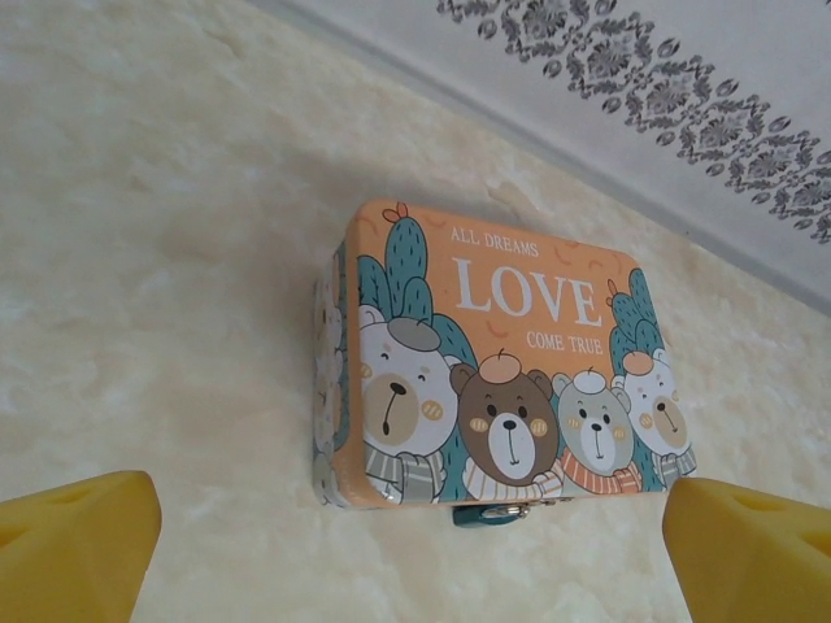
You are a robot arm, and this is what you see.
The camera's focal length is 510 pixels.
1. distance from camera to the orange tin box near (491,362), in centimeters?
approximately 21.9 cm
